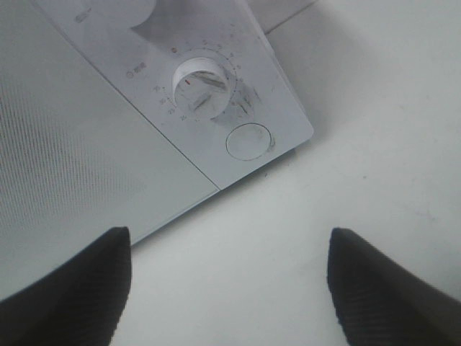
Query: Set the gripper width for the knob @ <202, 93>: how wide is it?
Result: My estimate is 0.036 m.
